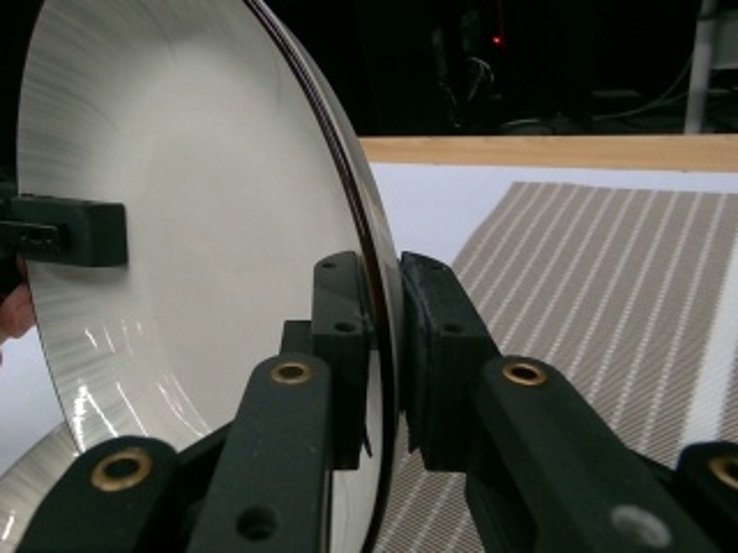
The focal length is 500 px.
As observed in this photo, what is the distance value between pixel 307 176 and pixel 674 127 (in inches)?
72.19

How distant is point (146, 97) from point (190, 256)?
0.055 metres

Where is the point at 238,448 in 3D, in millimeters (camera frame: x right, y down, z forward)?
(-15, 19, 55)

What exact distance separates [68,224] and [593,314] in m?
0.258

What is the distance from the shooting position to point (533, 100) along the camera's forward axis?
68.37 inches

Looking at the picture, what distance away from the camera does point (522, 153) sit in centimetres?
48.0

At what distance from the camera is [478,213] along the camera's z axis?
1.296 ft

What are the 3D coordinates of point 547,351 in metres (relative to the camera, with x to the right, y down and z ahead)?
(0.094, 0.040, 0.271)

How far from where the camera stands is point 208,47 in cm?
13.0

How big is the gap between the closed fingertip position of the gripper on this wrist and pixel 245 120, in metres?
0.065

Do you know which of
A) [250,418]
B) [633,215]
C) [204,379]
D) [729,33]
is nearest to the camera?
[250,418]

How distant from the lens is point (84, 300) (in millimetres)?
188

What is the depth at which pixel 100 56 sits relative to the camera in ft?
0.512

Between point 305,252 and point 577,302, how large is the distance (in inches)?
8.20

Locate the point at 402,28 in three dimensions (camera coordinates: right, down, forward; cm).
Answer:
(9.3, -70.3, 142.7)

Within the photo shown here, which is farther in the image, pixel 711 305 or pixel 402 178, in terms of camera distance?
pixel 402 178

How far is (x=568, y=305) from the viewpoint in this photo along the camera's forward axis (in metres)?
0.294

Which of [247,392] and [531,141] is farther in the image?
[531,141]

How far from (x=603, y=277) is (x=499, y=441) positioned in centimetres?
27.0

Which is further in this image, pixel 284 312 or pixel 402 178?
pixel 402 178

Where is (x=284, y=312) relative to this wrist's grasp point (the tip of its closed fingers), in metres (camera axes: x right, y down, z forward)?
(-0.026, 0.004, 0.036)

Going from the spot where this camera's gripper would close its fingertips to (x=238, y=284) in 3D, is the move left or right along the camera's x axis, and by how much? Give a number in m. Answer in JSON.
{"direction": "left", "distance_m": 0.043}

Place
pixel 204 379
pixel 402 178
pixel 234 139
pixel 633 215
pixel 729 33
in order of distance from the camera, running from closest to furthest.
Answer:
pixel 234 139 < pixel 204 379 < pixel 633 215 < pixel 402 178 < pixel 729 33

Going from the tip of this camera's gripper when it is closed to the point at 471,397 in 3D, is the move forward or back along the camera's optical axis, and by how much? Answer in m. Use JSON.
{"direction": "back", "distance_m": 0.038}

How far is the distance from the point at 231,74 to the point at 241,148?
0.071 feet

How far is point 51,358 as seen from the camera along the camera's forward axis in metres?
0.186

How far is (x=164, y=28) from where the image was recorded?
0.137 metres
